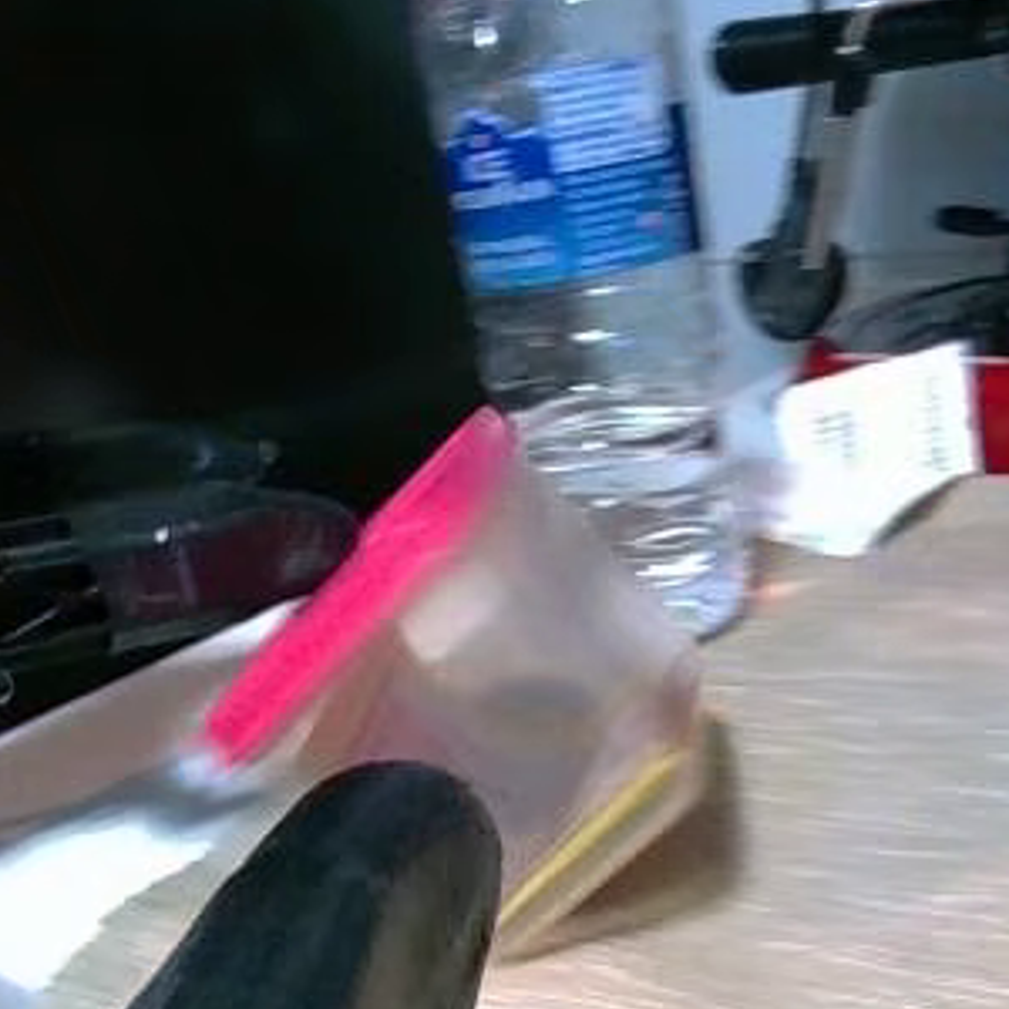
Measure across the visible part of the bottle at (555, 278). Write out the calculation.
Actual size ≈ 5.8 cm
Opposite edges: (468, 290), (698, 260)
Size in pixels = √((698 - 468)² + (290 - 260)²) = 232 px
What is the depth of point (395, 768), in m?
0.098
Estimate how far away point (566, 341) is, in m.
0.338
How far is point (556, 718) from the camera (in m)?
0.218
